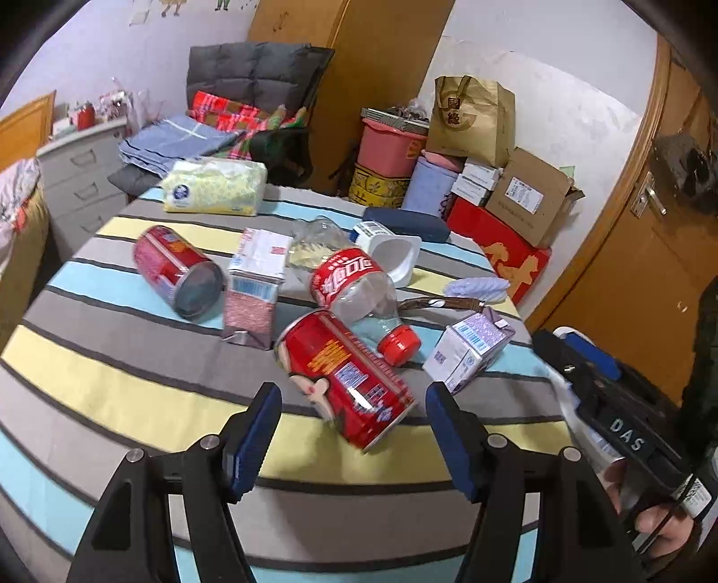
Q1. Where in the image do you see a tissue pack, and how far from the camera (in m)? If it isn't there, say "can't see it".
A1. (x=215, y=186), 0.274 meters

Q2. Locate the dark blue case and estimate the distance from the camera (m). If it isn't there, say "can't see it".
A2. (x=409, y=224), 0.371 meters

Q3. What's the distance from my viewpoint to the white plastic cup? If it isn't there, say "can't see it".
A3. about 0.271 meters

